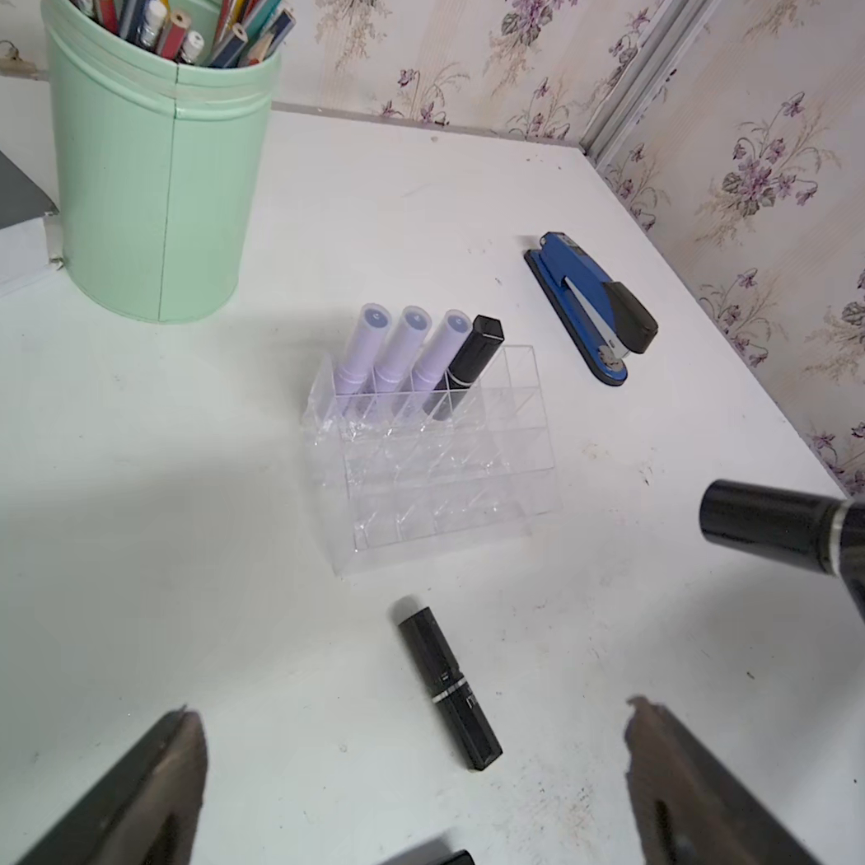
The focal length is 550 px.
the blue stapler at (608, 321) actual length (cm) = 13.4
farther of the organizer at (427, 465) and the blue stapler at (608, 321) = blue stapler
